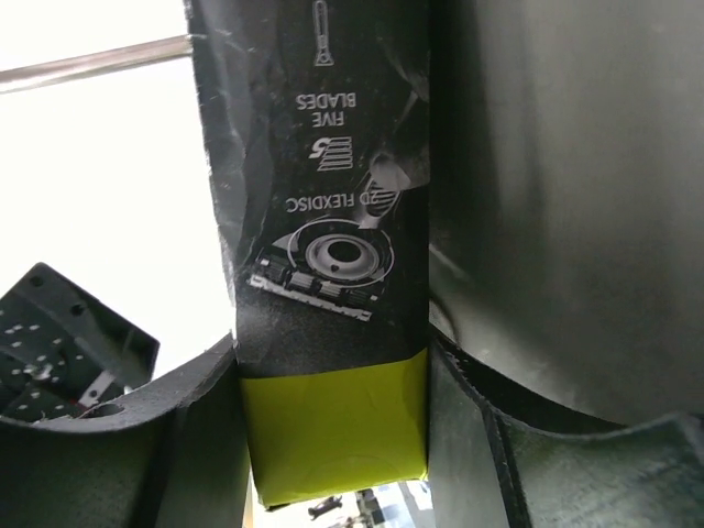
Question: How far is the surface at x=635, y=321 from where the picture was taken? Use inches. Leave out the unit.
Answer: 3.1

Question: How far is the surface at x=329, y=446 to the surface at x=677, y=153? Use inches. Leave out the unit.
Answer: 3.9

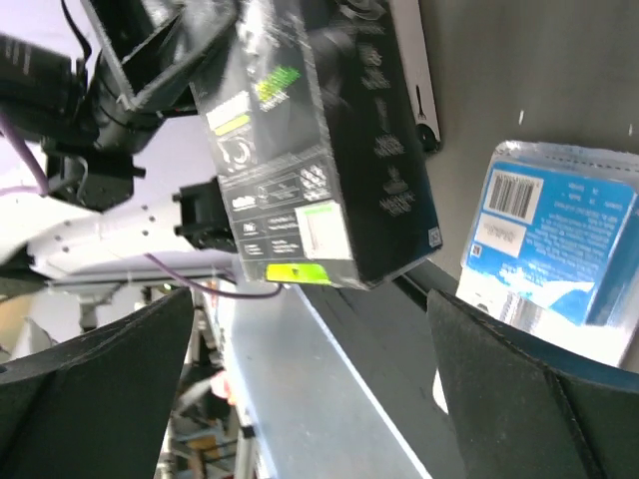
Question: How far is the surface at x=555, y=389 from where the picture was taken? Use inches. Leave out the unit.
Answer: 2.8

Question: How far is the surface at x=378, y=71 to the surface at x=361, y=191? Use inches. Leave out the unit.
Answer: 1.9

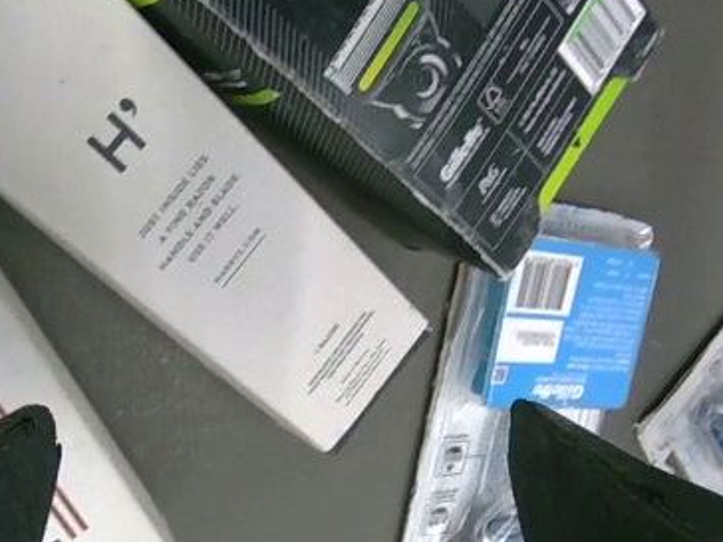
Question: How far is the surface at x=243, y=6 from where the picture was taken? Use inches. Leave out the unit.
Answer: 7.5

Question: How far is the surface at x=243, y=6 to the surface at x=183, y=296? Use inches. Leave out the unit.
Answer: 3.1

